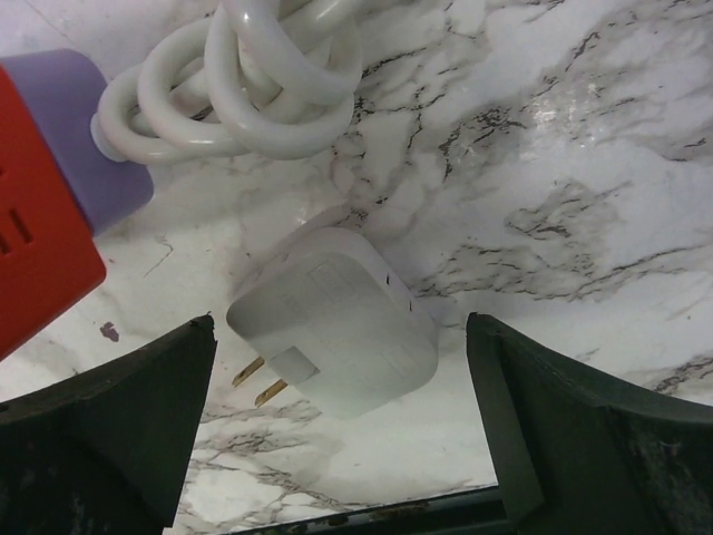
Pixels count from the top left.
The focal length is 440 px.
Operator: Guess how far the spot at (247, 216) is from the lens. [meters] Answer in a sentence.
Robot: The camera is separated from the spot at (247, 216) by 0.146 m.
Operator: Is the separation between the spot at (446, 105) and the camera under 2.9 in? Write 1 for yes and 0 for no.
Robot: 0
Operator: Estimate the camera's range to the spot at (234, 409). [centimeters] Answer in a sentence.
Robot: From the lens, the spot at (234, 409) is about 19.3 cm away.
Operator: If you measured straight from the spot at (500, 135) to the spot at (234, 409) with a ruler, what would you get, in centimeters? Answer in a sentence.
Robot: distance from the spot at (500, 135) to the spot at (234, 409) is roughly 15.5 cm
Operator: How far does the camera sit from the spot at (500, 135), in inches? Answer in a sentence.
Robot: The range from the camera to the spot at (500, 135) is 4.9 in.
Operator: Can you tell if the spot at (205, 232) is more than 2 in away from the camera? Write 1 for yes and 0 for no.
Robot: 1
